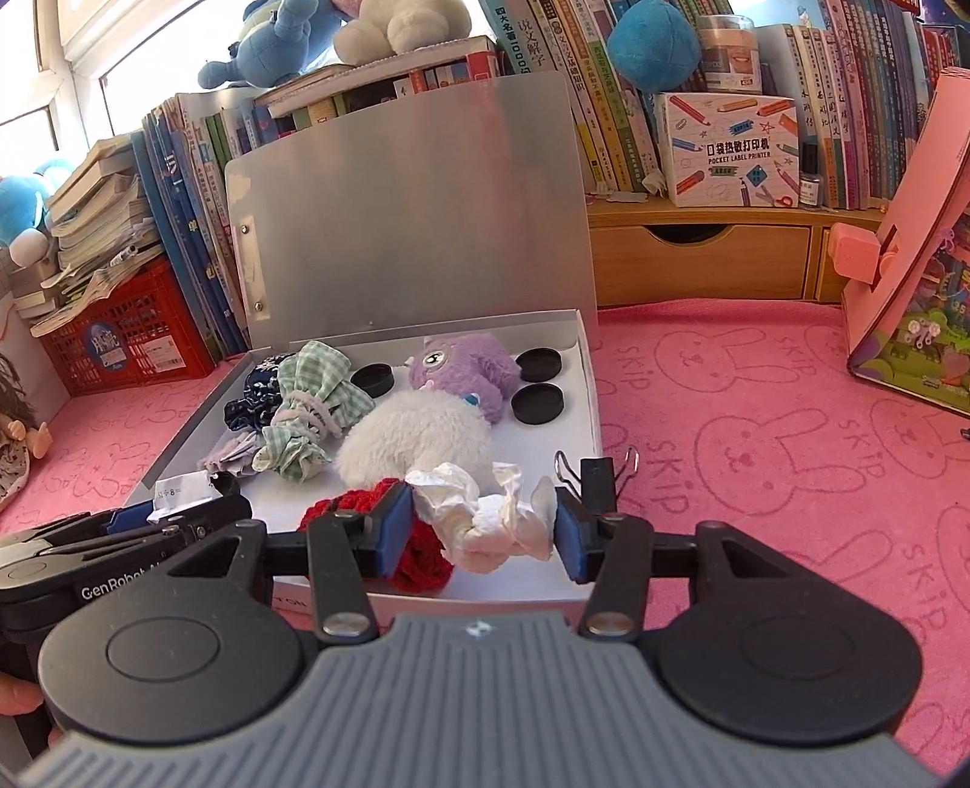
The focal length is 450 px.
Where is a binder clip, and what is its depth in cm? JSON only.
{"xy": [598, 473], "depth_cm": 19.2}
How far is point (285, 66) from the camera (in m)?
0.330
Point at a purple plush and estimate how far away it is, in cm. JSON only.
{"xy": [460, 370], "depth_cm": 28.3}
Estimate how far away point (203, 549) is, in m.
0.073
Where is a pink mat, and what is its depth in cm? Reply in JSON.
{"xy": [757, 455], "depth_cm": 22.2}
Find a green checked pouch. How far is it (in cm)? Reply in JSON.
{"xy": [309, 406], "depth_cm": 27.5}
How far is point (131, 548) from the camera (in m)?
0.113
